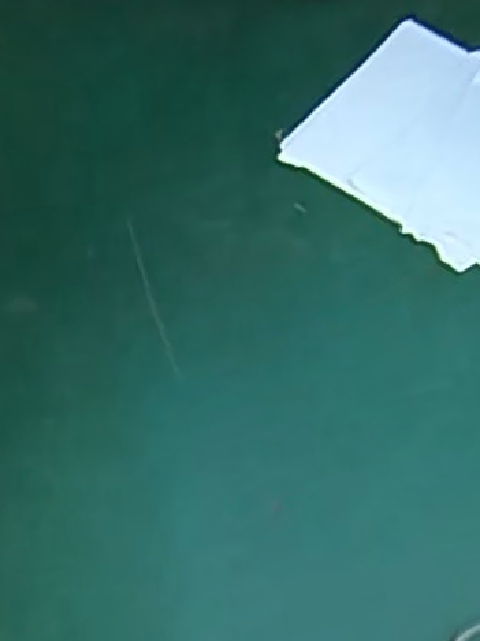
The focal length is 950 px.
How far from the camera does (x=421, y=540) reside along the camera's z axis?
24.3 cm

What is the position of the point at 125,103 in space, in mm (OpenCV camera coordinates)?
(-37, -71, 315)

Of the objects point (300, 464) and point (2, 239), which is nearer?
point (300, 464)

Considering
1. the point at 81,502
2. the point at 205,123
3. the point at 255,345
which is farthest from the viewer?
the point at 205,123

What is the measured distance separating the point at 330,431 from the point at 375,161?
0.300 feet

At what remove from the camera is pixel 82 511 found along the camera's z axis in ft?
0.807

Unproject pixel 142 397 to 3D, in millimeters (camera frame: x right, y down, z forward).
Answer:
(-27, 22, 264)

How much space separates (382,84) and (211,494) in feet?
0.496

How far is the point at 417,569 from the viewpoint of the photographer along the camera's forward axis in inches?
9.38

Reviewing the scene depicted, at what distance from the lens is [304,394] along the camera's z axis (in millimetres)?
265

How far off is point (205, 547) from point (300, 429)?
0.139 feet

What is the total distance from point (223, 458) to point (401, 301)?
0.072 metres

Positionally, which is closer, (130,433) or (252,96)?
(130,433)

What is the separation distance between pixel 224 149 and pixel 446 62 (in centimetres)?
8.1

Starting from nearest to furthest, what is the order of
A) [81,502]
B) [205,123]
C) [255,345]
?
[81,502], [255,345], [205,123]

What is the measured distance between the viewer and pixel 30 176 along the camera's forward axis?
0.993 feet

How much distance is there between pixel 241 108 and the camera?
1.033 ft

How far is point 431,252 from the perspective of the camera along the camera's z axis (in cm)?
28.7

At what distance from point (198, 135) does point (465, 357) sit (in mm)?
112

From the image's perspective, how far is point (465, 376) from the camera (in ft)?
0.875

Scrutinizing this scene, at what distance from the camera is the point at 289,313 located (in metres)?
0.277

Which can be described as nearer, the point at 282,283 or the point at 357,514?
the point at 357,514

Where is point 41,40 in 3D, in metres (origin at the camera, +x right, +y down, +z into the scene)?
(-0.068, -0.096, 0.333)
